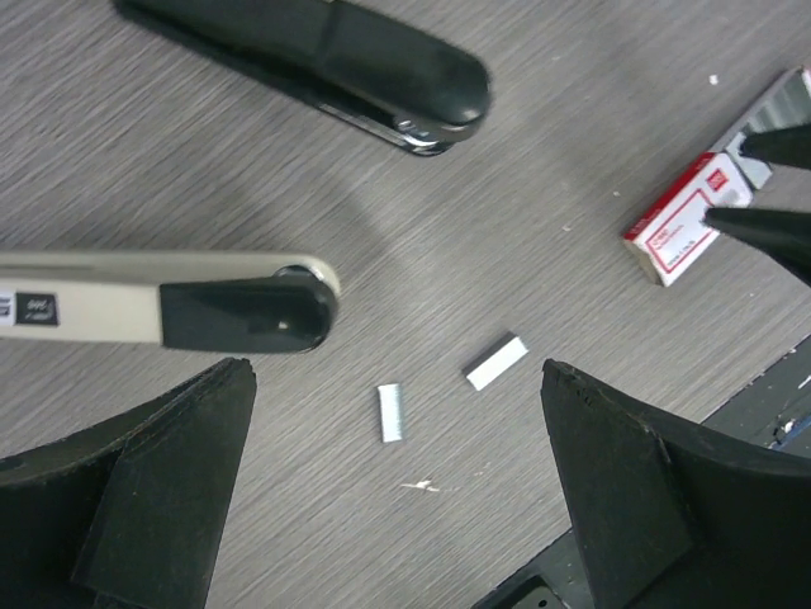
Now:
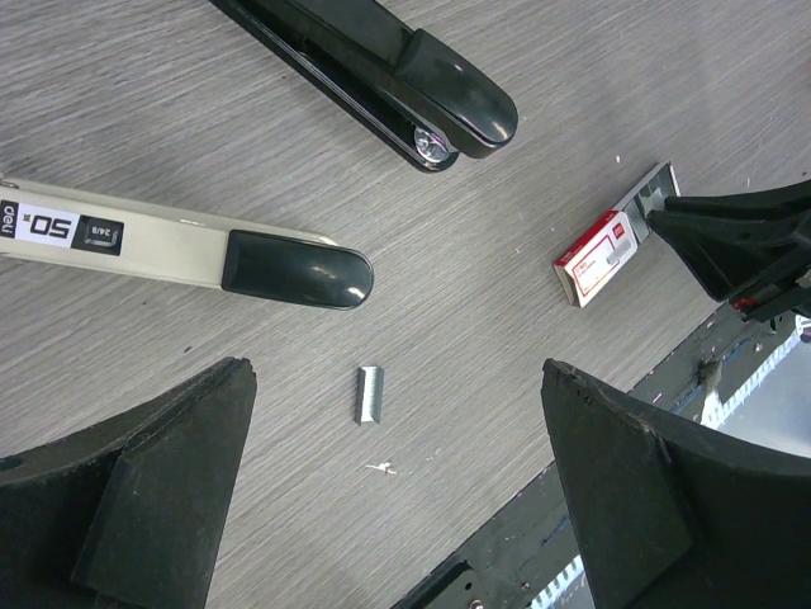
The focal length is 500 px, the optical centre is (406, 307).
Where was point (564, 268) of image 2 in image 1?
[634, 241]
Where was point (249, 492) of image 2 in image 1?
[276, 516]
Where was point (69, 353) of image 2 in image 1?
[76, 403]
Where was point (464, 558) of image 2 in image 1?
[536, 573]
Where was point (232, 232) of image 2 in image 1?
[161, 287]
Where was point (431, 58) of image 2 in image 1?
[355, 34]
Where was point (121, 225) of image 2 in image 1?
[53, 296]
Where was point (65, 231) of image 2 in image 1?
[6, 310]
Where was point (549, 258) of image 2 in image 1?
[614, 230]
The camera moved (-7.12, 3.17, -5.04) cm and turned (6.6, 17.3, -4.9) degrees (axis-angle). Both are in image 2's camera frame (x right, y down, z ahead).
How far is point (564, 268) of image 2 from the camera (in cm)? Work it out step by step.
Match in image 1: (634, 241)
Lens distortion: small
Without the rotation = (634, 241) rotated by (-6.6, -17.3, 4.9) degrees = (470, 314)
Disparity in x = 470 - 564 = -94 px
Pixels from centre = 470 - 406 = 64 px
Depth = (focal length * move right - pixels from centre * move ahead) / disparity = (500 * (-7.12) - 64 * (-5.04)) / (-94) = (-3560 - (-322.56)) / (-94) = -3237.44 / (-94) = 34.4 cm
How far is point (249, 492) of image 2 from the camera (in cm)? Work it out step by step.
Match in image 1: (276, 516)
Lens distortion: small
Without the rotation = (276, 516) rotated by (-6.6, -17.3, 4.9) degrees = (54, 604)
Disparity in x = 54 - 249 = -195 px
Pixels from centre = 54 - 406 = -352 px
Depth = (focal length * move right - pixels from centre * move ahead) / disparity = (500 * (-7.12) - (-352) * (-5.04)) / (-195) = (-3560 - 1774.08) / (-195) = -5334.08 / (-195) = 27.4 cm
